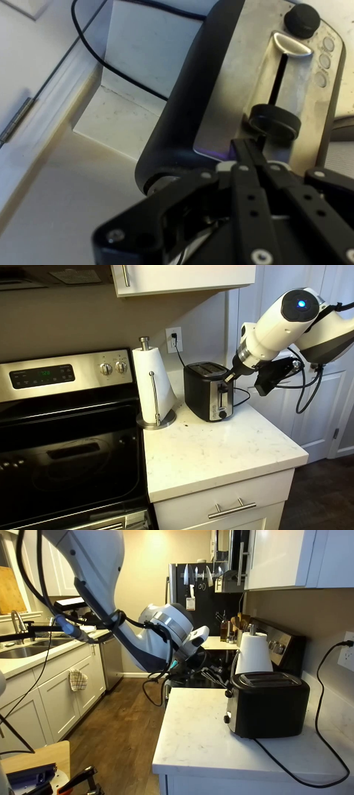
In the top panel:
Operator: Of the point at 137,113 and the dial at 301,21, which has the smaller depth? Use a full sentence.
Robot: Depth-wise, of the point at 137,113 and the dial at 301,21, the nearer is the dial at 301,21.
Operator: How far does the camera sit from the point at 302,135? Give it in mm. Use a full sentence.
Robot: The distance from the camera to the point at 302,135 is 190 mm.
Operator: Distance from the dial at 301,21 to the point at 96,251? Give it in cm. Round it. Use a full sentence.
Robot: The direct distance between the point at 96,251 and the dial at 301,21 works out to 21 cm.
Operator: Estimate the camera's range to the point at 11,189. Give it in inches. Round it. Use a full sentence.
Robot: Measured from the camera, the point at 11,189 is 19 in away.
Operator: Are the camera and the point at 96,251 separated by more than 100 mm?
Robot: no
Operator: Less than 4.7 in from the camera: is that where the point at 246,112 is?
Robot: no
